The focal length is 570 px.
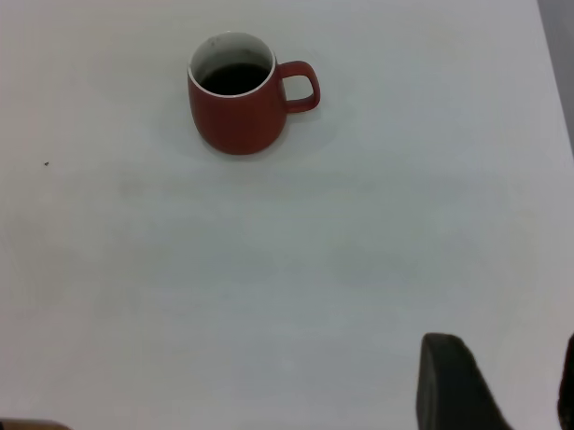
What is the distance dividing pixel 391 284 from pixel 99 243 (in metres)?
0.272

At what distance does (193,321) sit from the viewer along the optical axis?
49.7 centimetres

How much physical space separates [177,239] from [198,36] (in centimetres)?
25.6

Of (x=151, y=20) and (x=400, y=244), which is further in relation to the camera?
(x=151, y=20)

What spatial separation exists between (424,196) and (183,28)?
338 mm

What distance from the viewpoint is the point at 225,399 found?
1.525ft

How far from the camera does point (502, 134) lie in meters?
0.584

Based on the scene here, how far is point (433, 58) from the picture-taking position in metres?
0.634

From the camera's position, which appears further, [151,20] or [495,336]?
[151,20]

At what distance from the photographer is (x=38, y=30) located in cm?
66.0

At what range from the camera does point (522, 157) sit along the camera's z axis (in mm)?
571

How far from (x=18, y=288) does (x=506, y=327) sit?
43.0 cm

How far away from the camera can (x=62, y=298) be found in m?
0.509

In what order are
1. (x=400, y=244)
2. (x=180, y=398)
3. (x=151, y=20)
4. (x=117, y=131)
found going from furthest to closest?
1. (x=151, y=20)
2. (x=117, y=131)
3. (x=400, y=244)
4. (x=180, y=398)

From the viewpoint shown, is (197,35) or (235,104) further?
(197,35)

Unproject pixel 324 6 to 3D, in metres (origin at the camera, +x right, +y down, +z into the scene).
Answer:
(0.044, -0.245, 0.674)

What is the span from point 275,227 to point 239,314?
0.092 meters

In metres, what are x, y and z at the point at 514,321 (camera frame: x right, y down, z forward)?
(0.196, 0.092, 0.492)

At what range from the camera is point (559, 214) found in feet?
1.776

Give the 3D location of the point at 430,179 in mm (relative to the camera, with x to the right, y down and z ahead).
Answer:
(141, -35, 560)

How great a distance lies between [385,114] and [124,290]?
317mm

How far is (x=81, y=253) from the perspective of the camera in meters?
0.529

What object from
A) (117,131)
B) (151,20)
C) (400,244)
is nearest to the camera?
(400,244)
